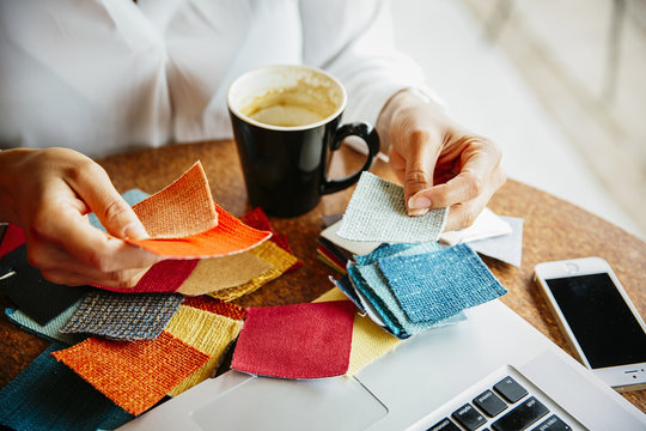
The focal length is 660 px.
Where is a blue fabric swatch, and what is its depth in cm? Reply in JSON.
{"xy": [439, 283], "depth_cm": 46.2}
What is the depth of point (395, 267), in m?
0.465
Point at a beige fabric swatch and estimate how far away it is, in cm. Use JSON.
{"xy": [223, 273], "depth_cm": 47.9}
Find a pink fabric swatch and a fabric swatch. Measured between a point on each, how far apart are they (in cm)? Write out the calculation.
Pink fabric swatch: at (296, 340), depth: about 43.8 cm
Fabric swatch: at (133, 368), depth: about 41.4 cm
Offset in the image plane: about 10.2 cm
Depth offset = 43.8 - 41.4 = 2.4 cm
Straight-line distance = sqrt(offset in the image plane^2 + depth offset^2) = sqrt(10.2^2 + 2.4^2) = 10.5 cm
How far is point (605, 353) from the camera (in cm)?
45.9
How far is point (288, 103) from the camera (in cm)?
55.4
